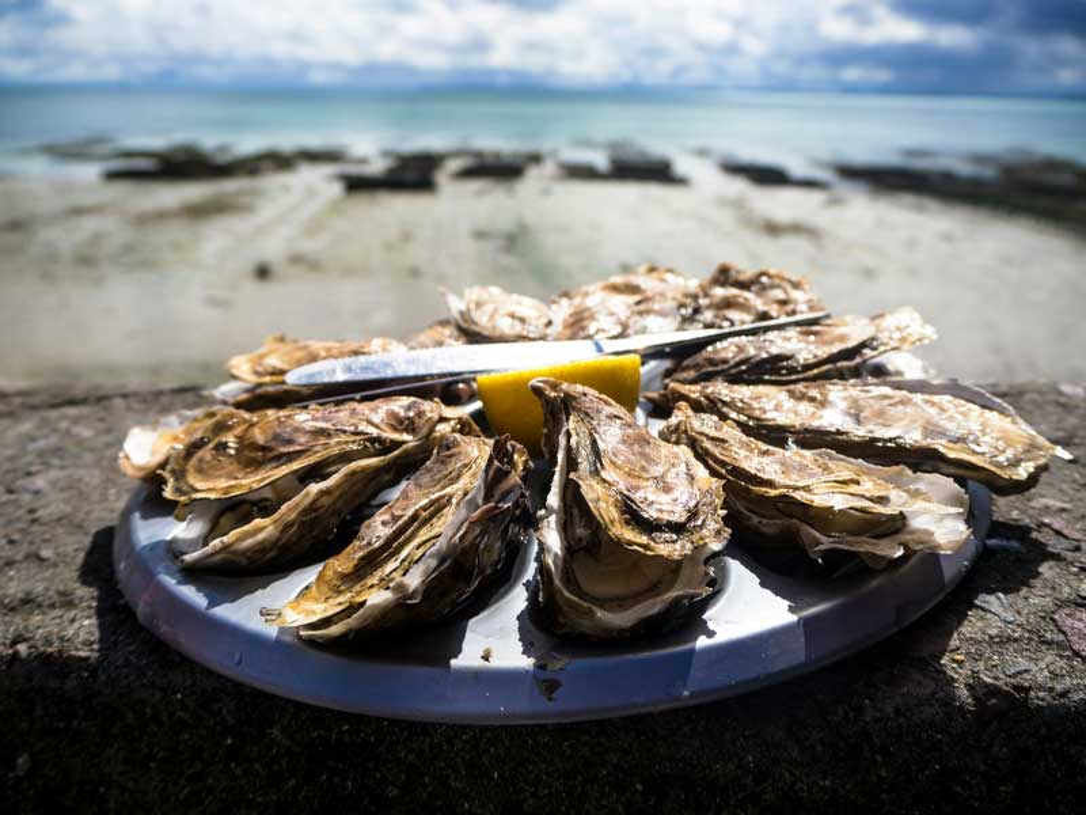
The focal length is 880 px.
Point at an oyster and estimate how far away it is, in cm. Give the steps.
Location: (885, 427)
Edges: (668, 389), (1064, 454)
Size in the image = sqrt((1064 - 668)^2 + (454 - 389)^2) = 401 px
True size ≈ 13.6 cm
Distance = focal length * true size / size in the image = 880 * 13.6 / 401 = 29.8 cm
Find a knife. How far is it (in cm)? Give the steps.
Location: (519, 356)
Edges: (287, 376), (828, 315)
Size in the image = sqrt((828 - 287)^2 + (376 - 315)^2) = 544 px
True size ≈ 20.1 cm
Distance = focal length * true size / size in the image = 880 * 20.1 / 544 = 32.5 cm
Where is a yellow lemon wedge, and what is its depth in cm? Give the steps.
Location: (526, 406)
Edges: (486, 410), (640, 370)
Size in the image = sqrt((640 - 486)^2 + (410 - 370)^2) = 159 px
True size ≈ 5.5 cm
Distance = focal length * true size / size in the image = 880 * 5.5 / 159 = 30.4 cm
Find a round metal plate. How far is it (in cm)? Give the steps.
Location: (515, 648)
Edges: (148, 628), (963, 573)
Size in the image = sqrt((963 - 148)^2 + (628 - 573)^2) = 817 px
True size ≈ 22.2 cm
Distance = focal length * true size / size in the image = 880 * 22.2 / 817 = 23.9 cm
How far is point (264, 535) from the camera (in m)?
0.259
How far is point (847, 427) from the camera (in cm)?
29.8
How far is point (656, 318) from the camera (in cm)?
38.4
